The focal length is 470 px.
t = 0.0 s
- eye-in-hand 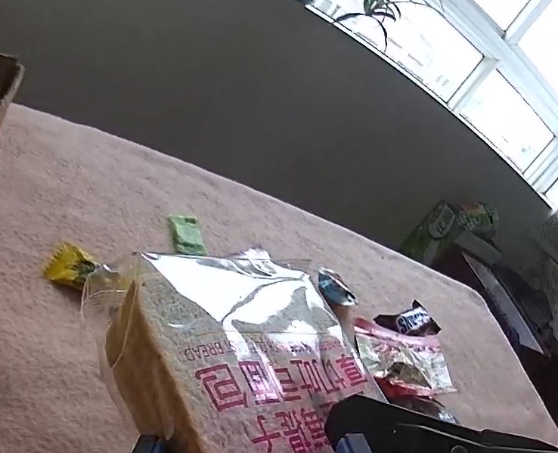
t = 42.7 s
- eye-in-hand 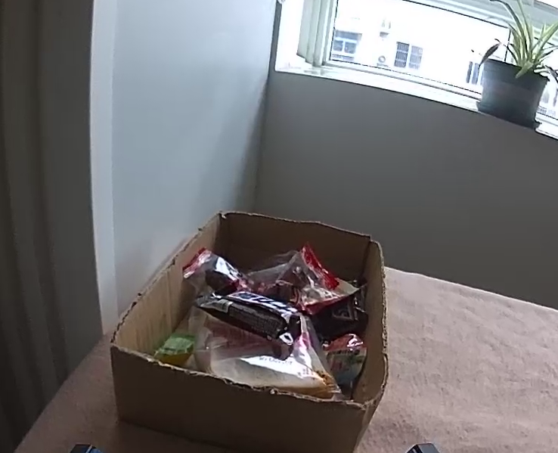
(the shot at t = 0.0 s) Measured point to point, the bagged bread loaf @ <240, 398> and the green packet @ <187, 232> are 23.0 centimetres apart.
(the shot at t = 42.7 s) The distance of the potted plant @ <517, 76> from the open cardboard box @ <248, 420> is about 84.9 centimetres.
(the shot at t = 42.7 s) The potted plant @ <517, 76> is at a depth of 80.4 centimetres.
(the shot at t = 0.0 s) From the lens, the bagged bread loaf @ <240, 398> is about 10.5 centimetres away.
